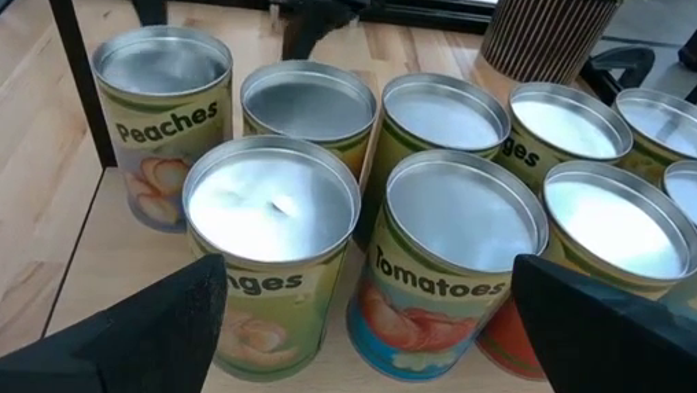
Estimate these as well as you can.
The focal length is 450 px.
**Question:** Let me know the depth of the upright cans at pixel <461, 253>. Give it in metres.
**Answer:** Roughly 0.174 m

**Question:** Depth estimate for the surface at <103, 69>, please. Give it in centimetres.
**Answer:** Roughly 21.7 cm

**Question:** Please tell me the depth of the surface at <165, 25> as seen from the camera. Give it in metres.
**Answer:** Roughly 0.247 m

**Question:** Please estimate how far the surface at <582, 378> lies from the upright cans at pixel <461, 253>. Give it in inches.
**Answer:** Roughly 3.6 in

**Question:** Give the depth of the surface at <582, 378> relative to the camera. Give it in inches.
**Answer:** Roughly 3.3 in

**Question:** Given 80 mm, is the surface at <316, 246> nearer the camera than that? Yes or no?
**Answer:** No

